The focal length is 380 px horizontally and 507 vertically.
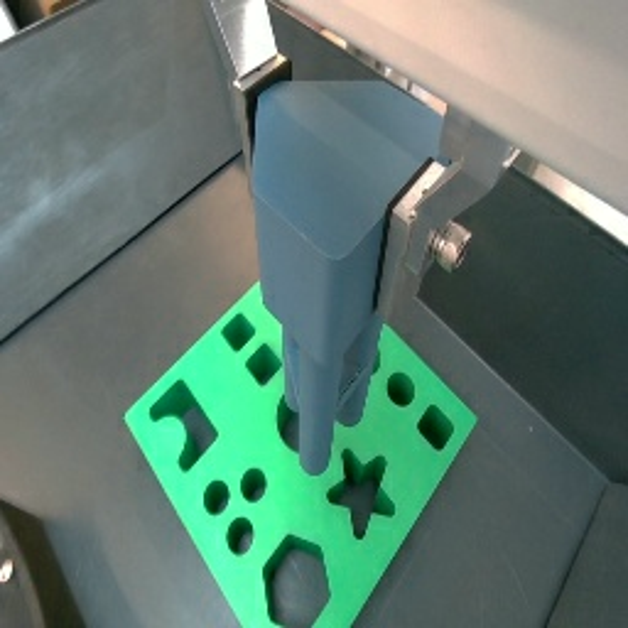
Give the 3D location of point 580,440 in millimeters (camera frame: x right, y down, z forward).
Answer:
(269, 94, 374)

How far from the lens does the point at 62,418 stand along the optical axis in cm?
40.2

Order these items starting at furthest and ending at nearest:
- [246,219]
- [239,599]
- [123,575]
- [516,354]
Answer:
[246,219], [516,354], [123,575], [239,599]

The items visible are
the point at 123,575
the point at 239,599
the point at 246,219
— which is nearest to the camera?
the point at 239,599

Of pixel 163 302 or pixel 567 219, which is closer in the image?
pixel 567 219

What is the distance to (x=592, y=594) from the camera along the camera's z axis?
1.016 ft

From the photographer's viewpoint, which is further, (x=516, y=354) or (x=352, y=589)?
(x=516, y=354)

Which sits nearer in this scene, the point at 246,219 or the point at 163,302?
the point at 163,302

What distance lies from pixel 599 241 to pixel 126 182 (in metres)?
0.504

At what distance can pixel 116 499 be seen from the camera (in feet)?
1.206

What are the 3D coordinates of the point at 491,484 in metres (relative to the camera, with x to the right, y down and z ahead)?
(0.179, 0.124, 0.368)

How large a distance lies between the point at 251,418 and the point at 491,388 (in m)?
0.257

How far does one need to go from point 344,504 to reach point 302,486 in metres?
0.057

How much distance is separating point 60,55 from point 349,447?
433 mm

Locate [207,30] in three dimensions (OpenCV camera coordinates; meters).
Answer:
(-0.133, -0.284, 0.507)

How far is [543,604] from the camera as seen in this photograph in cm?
32.6

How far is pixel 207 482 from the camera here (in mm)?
325

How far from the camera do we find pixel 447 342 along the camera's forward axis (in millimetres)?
434

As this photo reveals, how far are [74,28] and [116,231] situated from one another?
173 mm

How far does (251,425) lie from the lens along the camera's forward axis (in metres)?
0.345

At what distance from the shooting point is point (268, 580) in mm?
322

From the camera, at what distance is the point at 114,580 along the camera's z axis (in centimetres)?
33.8

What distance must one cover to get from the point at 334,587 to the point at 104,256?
1.319 ft
